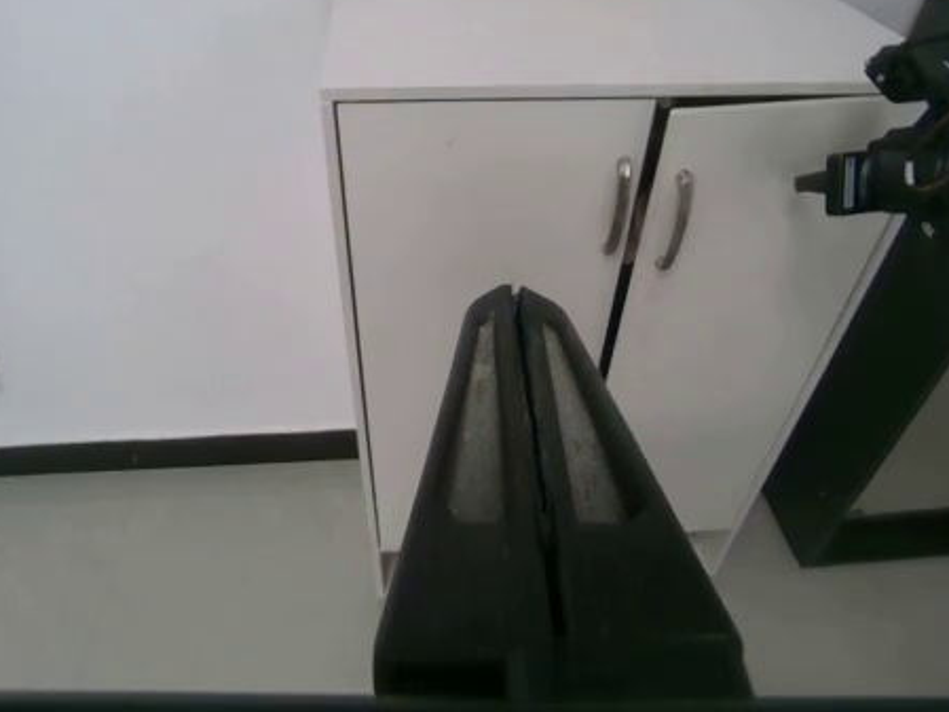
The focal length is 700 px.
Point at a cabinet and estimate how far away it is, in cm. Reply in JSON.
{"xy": [588, 36], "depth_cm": 55.6}
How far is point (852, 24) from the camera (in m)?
0.61
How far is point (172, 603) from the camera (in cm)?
97.8
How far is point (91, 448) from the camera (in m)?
1.08
